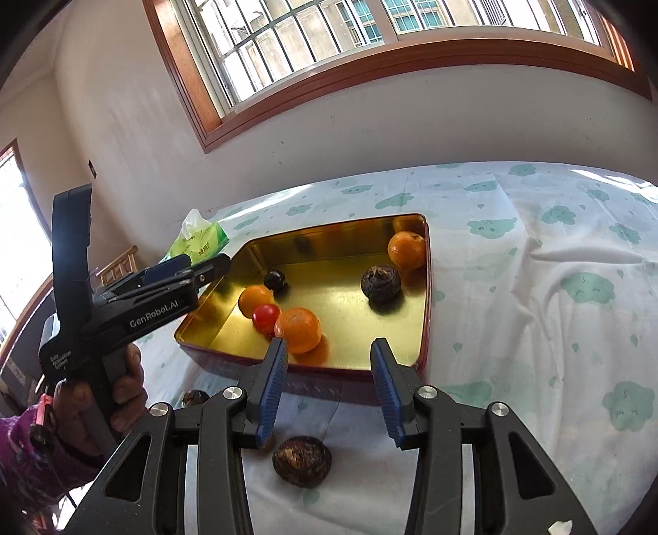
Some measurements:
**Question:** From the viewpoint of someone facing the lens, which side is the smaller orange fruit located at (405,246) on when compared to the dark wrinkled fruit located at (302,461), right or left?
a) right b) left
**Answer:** b) left

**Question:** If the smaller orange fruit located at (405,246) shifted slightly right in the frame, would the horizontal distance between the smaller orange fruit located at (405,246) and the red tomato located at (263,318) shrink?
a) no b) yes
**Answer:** a) no

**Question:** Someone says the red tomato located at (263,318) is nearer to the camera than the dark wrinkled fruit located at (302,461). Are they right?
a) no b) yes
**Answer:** a) no

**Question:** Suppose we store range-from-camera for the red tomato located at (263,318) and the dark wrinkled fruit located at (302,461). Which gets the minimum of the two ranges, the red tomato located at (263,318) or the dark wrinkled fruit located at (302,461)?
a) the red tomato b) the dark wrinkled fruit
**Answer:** b) the dark wrinkled fruit

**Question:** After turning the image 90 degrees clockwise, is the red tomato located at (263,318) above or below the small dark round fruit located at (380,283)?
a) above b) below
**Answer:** a) above

